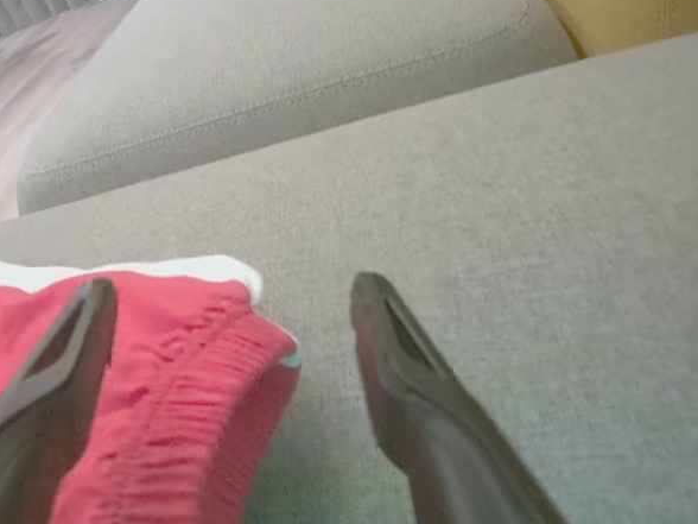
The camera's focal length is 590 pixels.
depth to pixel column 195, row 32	62.0 centimeters.
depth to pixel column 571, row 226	21.8 centimeters.
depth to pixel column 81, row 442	8.2 centimeters.
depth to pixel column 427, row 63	49.9 centimeters.
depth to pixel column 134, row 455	10.1 centimeters.
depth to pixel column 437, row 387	8.4 centimeters.
